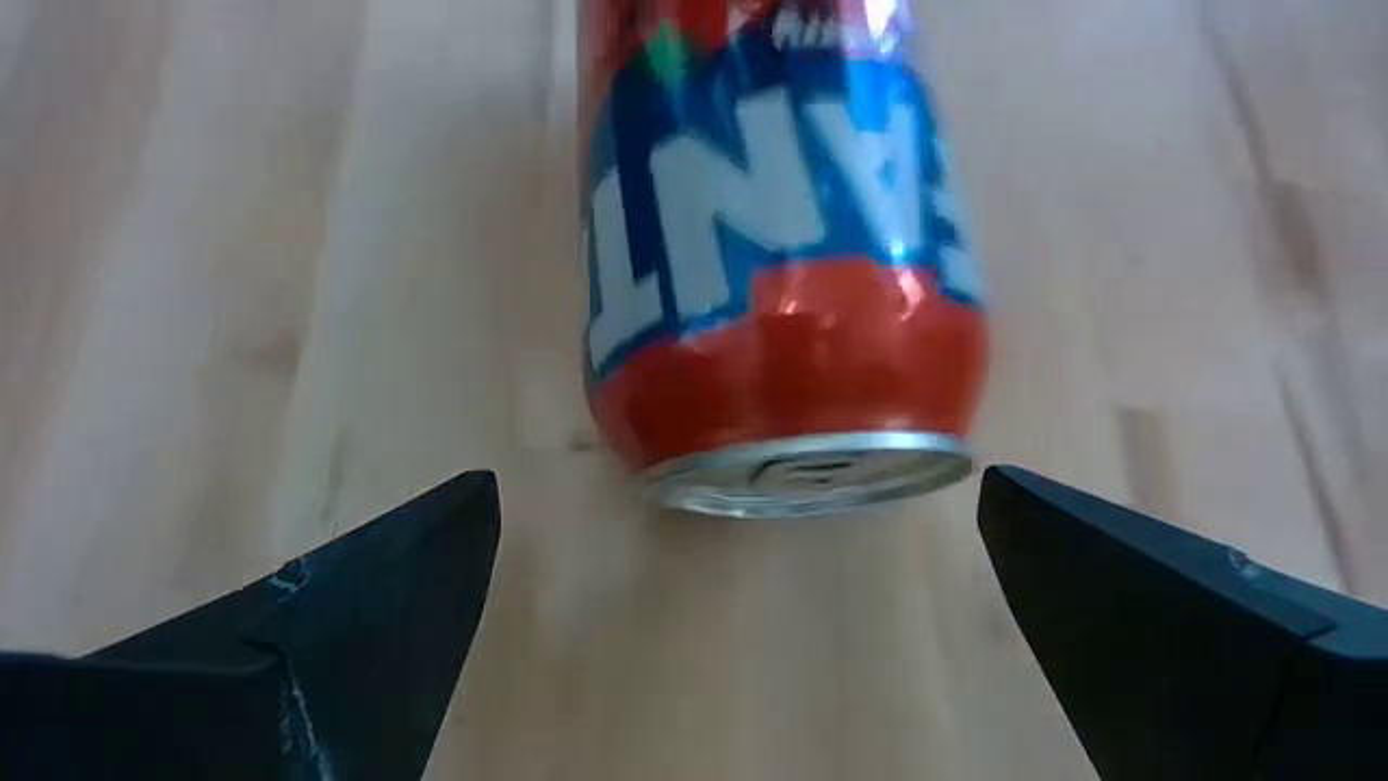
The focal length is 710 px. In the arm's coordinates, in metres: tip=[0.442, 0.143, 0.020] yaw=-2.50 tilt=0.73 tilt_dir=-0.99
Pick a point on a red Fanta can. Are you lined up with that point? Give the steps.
Red Fanta can: pixel (788, 333)
Spot straight below the gripper: (757, 509)
Error right in the picture ≈ 0.002 m
Error up in the picture ≈ 0.019 m
Picture right, in the arm's axes = (cos(yaw), sin(yaw)) = (cos(-2.50), sin(-2.50)) = (-0.801, -0.598)
Picture up, in the arm's axes = (-sin(yaw), cos(yaw)) = (0.598, -0.801)
Move = error right × picture right + error up × picture up = 0.002 × (-0.801, -0.598) + 0.019 × (0.598, -0.801) = (0.010, -0.016) m
New position = tip + move = (0.442, 0.143) + (0.010, -0.016) = (0.452, 0.127) m
Distance to move = √(0.010² + (-0.016)²) = 0.019 m
Lined up (within 0.02 m)? 0.019 < 0.02, so yes
